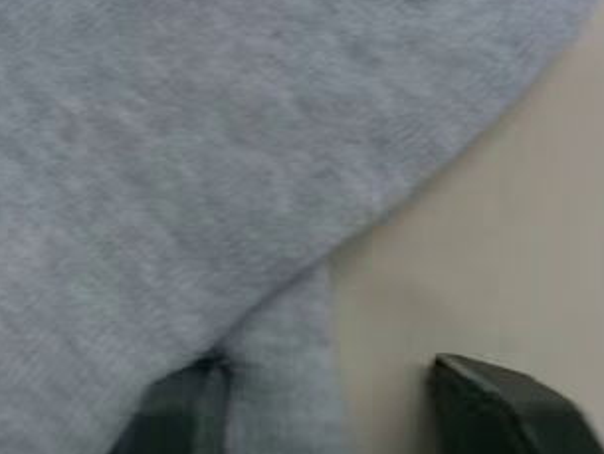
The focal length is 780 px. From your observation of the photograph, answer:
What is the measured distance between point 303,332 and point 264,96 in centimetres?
3.0

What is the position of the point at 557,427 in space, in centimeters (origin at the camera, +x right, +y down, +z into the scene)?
(2.4, 1.9, 7.2)

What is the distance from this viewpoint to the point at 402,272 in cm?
9.9

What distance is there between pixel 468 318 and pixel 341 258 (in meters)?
0.018

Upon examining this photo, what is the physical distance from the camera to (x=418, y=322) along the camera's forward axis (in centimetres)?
9.9

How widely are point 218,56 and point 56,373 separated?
44 millimetres

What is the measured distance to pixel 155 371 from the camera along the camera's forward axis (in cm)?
8.6

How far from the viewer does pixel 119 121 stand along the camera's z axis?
0.322 feet

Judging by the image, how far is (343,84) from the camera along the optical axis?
0.100 meters

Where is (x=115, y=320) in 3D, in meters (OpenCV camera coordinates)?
(-0.022, 0.011, 0.089)

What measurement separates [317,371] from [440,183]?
0.096ft

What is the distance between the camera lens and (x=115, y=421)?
0.082m

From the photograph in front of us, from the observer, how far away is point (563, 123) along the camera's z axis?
0.105 meters

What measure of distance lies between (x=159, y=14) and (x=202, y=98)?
1.4cm

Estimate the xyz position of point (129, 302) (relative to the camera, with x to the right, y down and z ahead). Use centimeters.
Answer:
(-2.0, 0.9, 9.0)

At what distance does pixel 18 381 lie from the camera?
0.083 meters

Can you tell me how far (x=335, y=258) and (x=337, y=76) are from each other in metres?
0.023

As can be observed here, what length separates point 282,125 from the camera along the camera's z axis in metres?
0.098
